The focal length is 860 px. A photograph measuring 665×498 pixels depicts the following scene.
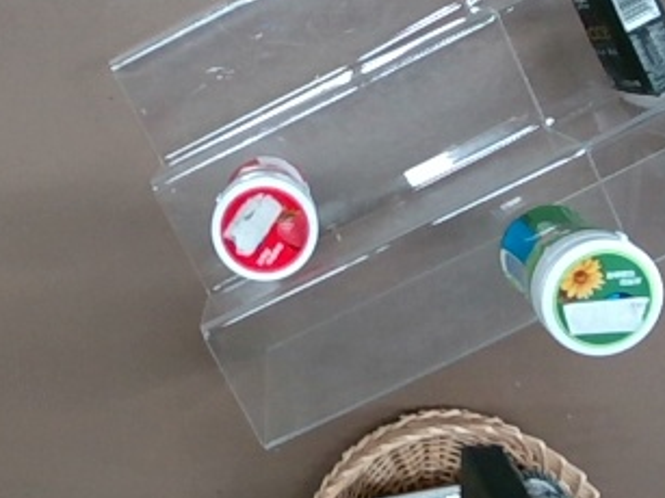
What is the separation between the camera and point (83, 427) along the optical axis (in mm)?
622

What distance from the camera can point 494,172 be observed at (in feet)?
1.87

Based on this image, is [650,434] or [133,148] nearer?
[133,148]

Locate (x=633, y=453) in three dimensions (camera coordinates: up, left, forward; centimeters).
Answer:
(-14.3, -21.2, 64.5)

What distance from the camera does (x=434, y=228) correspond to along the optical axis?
578 millimetres

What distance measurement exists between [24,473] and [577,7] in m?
0.49

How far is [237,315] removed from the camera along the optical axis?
50.8 cm

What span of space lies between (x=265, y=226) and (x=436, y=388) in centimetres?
26.4

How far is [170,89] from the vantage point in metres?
0.56

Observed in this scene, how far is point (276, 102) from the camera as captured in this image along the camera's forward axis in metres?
0.56

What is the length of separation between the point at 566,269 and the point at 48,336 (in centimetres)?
39.0

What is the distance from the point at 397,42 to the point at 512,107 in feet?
0.29

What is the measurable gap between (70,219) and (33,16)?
0.14 m

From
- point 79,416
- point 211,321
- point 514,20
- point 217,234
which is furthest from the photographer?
point 79,416

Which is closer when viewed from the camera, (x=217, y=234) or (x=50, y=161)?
(x=217, y=234)

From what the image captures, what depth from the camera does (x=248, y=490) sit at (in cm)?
64.1

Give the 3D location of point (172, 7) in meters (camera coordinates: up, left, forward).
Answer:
(0.157, 0.104, 0.543)

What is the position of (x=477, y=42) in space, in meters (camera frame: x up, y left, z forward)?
(0.135, -0.095, 0.557)

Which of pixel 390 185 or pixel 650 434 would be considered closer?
pixel 390 185

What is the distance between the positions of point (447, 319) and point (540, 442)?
0.13 m

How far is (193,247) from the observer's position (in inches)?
23.09

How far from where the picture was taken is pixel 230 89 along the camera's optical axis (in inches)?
21.92

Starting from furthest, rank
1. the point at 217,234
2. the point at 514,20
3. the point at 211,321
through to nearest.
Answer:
the point at 514,20 → the point at 211,321 → the point at 217,234
